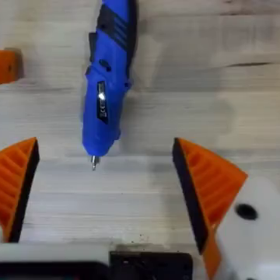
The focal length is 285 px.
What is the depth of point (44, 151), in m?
0.403
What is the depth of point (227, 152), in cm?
38.7
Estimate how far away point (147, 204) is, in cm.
41.6
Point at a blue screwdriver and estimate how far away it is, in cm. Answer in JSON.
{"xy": [105, 86], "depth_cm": 33.2}
